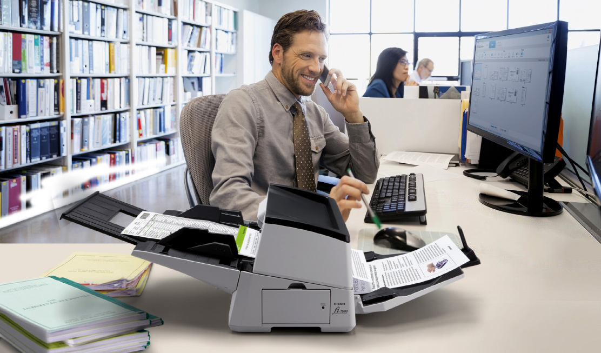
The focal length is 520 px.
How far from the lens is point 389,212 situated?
132cm

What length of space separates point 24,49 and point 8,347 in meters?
3.40

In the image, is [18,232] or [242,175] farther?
[18,232]

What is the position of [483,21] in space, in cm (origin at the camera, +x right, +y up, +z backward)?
(286, 242, -814)

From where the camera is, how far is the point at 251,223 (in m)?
0.98

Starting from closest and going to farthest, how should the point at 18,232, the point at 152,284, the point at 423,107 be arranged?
the point at 152,284 → the point at 423,107 → the point at 18,232

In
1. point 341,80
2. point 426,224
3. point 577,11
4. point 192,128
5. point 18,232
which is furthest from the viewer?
point 577,11

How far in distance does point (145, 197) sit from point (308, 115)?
285 cm

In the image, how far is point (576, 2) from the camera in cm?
790

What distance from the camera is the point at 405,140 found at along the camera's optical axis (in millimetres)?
2391

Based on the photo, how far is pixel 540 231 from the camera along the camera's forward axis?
124 cm

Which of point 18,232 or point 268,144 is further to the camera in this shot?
point 18,232

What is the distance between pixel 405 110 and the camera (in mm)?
2361

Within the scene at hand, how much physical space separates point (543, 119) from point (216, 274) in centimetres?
92

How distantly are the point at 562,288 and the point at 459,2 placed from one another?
26.5ft

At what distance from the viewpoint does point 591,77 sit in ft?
5.93

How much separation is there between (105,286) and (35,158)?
10.9ft

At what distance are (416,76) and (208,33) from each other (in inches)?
117

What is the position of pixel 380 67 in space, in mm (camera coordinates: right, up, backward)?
(675, 914, -4379)

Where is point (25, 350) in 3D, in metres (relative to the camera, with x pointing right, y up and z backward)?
(-0.36, -0.23, -0.68)

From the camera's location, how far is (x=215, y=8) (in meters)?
6.47

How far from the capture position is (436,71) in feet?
27.4

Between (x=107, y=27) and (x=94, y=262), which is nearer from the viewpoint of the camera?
(x=94, y=262)
